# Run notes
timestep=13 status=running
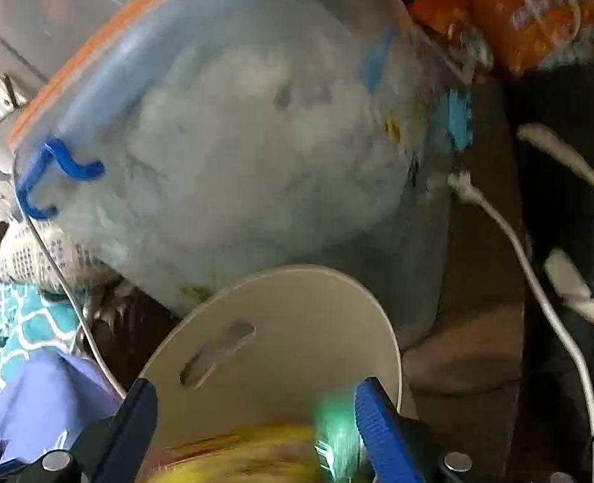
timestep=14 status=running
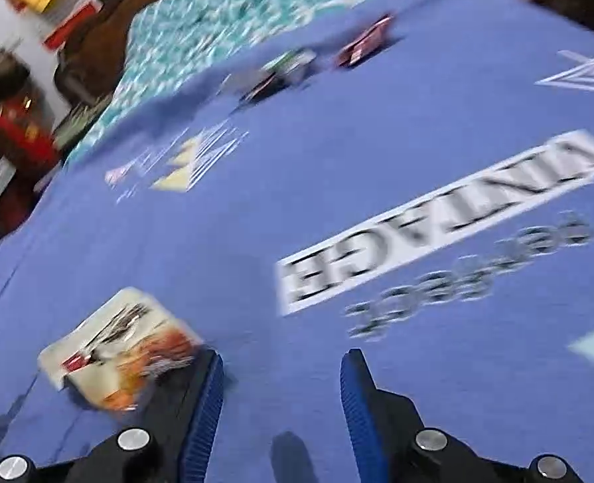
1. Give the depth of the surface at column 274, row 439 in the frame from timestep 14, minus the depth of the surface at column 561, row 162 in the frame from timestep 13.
-277 millimetres
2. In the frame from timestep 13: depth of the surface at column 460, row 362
approximately 353 millimetres
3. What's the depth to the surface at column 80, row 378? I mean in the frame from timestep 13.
approximately 415 millimetres
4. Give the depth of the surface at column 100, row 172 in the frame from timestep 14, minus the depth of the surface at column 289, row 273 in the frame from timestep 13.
289 millimetres
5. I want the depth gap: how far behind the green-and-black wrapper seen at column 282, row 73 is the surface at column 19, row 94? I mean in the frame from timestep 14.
approximately 1417 millimetres
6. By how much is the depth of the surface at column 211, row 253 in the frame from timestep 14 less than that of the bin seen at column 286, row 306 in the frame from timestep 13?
37 millimetres
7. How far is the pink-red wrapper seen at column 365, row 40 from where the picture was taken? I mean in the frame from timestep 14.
approximately 368 millimetres
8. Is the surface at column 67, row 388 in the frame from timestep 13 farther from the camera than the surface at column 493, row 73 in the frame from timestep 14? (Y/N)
Y
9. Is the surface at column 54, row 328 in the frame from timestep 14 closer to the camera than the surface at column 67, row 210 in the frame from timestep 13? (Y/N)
Y
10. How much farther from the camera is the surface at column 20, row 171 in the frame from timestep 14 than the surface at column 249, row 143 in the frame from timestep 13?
1501 millimetres
